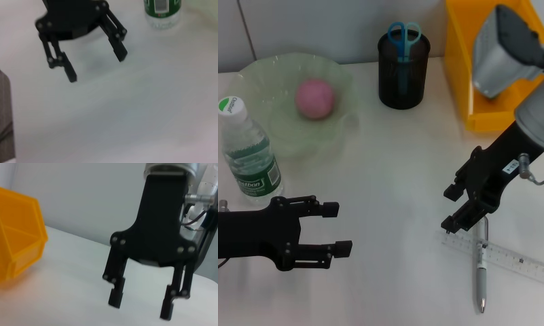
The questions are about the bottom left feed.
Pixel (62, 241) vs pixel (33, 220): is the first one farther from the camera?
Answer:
Yes
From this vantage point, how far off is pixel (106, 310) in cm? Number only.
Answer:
47.4
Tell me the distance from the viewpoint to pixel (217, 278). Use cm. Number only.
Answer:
211.0
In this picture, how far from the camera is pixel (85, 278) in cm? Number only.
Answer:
57.3
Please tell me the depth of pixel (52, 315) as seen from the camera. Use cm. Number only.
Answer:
41.5
